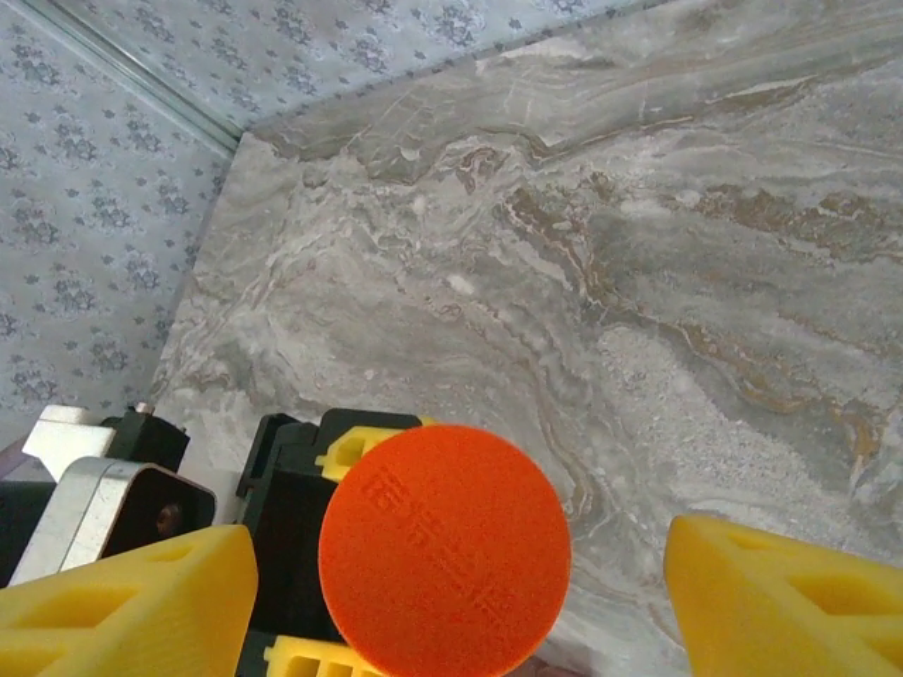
If the camera's view of one object were obstructed by the other after lining them up, which would be doing the obstructing, the marble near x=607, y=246 or the orange cap near x=446, y=539? -> the orange cap
Imagine wiping the image blank with a sideways stroke beginning at the left border. Does the marble vanish ahead of the centre point? -> no
A lid slides in horizontally and hides the marble only after hiding the orange cap near x=446, y=539. From which side of the image does it enter: right or left? -> left
